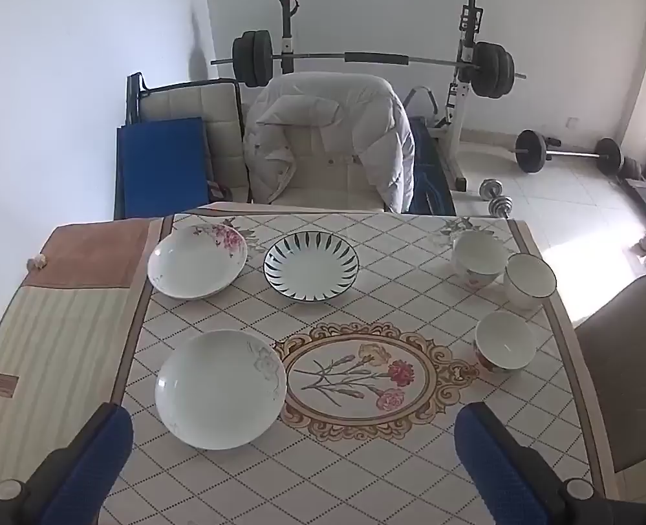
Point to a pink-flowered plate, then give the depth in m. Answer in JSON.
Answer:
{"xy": [196, 260], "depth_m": 0.794}

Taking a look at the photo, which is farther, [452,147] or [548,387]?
[452,147]

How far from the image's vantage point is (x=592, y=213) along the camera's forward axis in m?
2.113

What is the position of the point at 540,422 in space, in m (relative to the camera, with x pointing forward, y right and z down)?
(0.549, 0.370, 0.257)

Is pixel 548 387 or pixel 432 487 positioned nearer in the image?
pixel 432 487

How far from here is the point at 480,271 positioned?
0.702m

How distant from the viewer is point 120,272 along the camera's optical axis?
0.772 meters

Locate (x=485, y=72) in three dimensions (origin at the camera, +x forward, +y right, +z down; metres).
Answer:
(1.847, 0.891, -1.035)

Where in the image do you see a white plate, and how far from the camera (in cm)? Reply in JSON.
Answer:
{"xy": [220, 388], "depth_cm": 59.7}

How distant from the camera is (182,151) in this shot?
1.265 metres

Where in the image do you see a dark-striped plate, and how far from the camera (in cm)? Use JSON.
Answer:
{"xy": [312, 266], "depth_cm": 78.4}

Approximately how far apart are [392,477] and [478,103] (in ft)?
8.415

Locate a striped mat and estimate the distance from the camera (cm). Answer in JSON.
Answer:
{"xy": [50, 368], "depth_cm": 60.4}

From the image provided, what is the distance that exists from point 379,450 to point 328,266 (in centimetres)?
37.5

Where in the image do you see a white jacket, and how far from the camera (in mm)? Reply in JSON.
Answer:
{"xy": [327, 140], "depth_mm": 1319}

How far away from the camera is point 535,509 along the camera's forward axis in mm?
71

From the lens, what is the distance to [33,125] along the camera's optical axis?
2.459 feet

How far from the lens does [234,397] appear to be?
23.06 inches

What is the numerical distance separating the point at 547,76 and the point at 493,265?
2303mm

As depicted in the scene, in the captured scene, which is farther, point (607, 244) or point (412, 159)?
point (607, 244)

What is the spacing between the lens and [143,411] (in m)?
0.562

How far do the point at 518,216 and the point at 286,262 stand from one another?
174.9cm
